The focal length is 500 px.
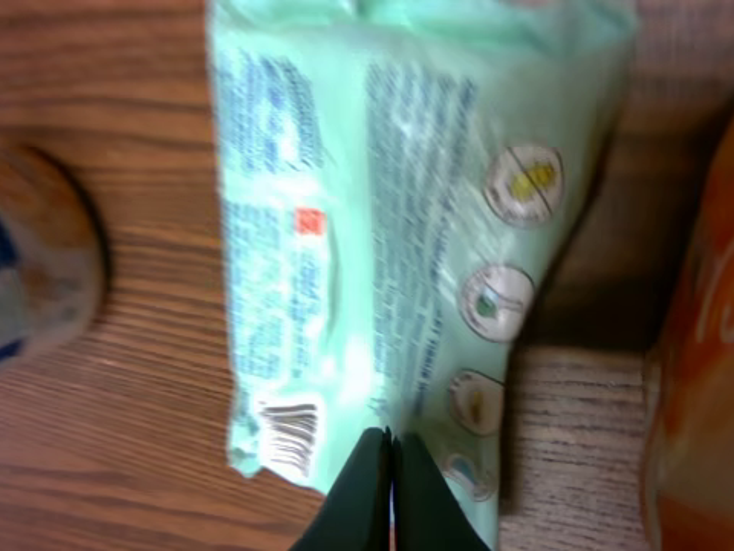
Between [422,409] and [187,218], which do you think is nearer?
[422,409]

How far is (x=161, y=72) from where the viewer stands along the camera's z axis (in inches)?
5.13

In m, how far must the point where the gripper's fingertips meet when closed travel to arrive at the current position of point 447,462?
0.015

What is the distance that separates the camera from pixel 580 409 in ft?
0.356

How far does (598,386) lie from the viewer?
10.5 centimetres

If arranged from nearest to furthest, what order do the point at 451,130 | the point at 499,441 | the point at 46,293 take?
the point at 451,130 → the point at 499,441 → the point at 46,293

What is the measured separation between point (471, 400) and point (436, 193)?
0.142 feet

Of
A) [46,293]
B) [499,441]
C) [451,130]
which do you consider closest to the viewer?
[451,130]

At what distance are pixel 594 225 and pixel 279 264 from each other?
0.217ft

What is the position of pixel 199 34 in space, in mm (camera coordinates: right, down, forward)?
(-41, -59, 122)

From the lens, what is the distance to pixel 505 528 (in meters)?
0.125

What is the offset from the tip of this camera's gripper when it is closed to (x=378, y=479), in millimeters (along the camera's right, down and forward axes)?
(-4, -5, -22)

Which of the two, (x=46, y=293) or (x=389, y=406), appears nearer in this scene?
(x=389, y=406)

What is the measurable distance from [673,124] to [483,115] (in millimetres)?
35

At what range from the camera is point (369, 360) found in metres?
0.103

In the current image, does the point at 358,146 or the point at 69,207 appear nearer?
the point at 358,146

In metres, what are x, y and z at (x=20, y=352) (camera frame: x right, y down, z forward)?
(-0.096, 0.021, 0.142)

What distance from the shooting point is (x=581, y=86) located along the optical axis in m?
0.085

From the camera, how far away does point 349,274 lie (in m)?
0.102

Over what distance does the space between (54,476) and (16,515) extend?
4.6 centimetres

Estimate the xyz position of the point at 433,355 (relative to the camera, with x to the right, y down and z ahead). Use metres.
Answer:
(0.013, 0.016, 0.099)

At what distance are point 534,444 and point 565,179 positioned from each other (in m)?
0.064

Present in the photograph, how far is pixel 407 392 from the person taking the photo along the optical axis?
0.332 feet

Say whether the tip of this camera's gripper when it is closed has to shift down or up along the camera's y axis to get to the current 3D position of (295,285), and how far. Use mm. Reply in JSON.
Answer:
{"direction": "up", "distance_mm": 32}

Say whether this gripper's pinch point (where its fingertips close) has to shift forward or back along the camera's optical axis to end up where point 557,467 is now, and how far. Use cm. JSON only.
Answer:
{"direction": "forward", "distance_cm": 2.0}

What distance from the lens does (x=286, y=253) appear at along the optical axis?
0.354 ft

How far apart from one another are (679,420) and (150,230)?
13.8 cm
